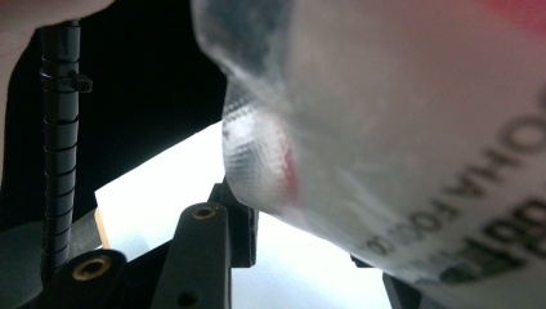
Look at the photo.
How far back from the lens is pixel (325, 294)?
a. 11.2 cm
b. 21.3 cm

b

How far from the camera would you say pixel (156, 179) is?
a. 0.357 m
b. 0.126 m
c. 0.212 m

a

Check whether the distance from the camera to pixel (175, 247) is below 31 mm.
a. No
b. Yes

a

